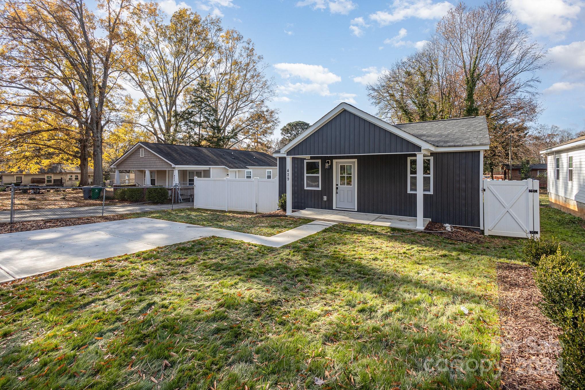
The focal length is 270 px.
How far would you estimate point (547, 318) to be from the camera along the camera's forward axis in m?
3.19

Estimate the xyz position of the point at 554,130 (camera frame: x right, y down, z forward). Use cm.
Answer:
(4220, -1037, 4369)

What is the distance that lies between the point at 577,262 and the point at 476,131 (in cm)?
588

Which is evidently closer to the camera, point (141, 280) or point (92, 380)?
point (92, 380)

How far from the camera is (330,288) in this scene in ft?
13.6

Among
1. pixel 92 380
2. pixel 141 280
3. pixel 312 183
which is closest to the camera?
pixel 92 380

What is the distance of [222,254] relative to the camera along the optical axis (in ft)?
19.2

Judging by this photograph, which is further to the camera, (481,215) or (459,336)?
(481,215)

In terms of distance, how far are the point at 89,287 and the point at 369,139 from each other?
8142mm

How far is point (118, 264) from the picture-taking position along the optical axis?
515 cm

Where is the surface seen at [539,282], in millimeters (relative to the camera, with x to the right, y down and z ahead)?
(3196, 1128, 3500)

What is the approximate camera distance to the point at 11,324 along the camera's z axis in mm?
3084

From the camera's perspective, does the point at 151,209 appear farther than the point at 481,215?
Yes

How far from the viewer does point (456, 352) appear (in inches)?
104

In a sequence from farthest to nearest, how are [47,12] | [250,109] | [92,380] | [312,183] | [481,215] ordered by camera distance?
[250,109] > [47,12] > [312,183] > [481,215] > [92,380]

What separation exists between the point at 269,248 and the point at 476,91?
2567 centimetres

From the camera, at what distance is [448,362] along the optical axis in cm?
252

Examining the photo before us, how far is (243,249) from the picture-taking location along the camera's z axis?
628 cm

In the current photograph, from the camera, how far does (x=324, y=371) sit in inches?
95.4

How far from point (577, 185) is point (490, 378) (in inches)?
583

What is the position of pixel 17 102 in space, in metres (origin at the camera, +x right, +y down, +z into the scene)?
(-20.23, -6.85, 19.94)

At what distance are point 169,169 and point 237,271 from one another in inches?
679

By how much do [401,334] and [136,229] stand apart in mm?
8140
